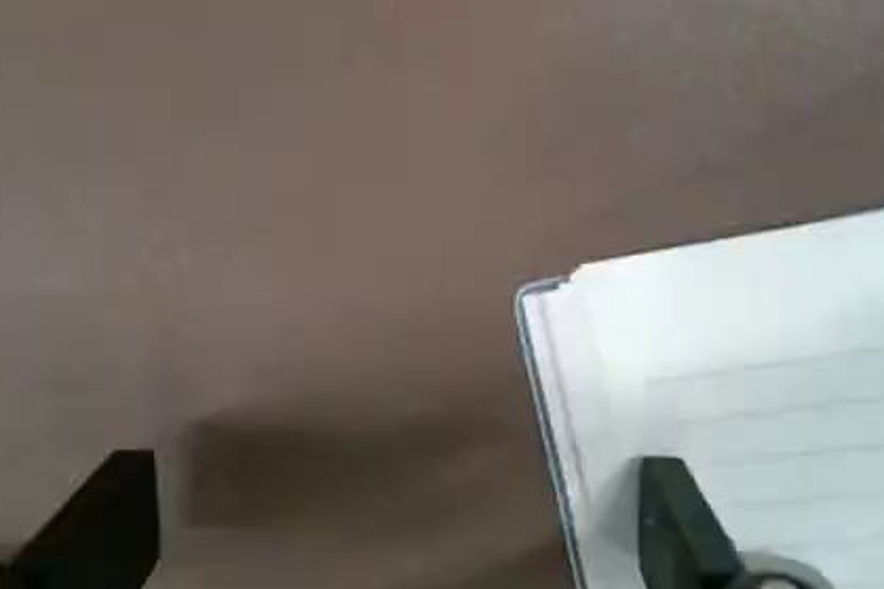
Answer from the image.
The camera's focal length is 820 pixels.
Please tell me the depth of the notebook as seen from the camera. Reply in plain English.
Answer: The camera is 13.9 centimeters from the notebook.
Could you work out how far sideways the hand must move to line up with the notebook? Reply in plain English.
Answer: From here, 8.3 centimeters to the right.
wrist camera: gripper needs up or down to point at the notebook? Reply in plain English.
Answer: Shift up.
